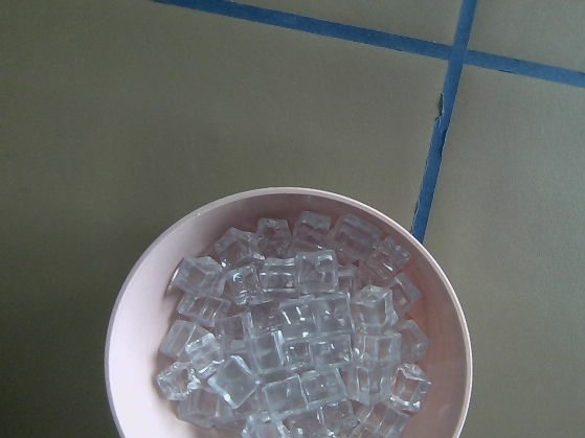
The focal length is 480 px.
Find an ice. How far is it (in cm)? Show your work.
Position in the image: (412, 386)
Opposite edges: (400, 406), (419, 368)
Size in the image = √((419 − 400)² + (406 − 368)²) = 42 px
Real size ≈ 2.7 cm
Depth = focal length × real size ÷ size in the image = 480 × 2.7 ÷ 42 = 30.9 cm
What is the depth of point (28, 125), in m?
0.353
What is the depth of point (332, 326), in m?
0.302
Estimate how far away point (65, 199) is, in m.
0.358
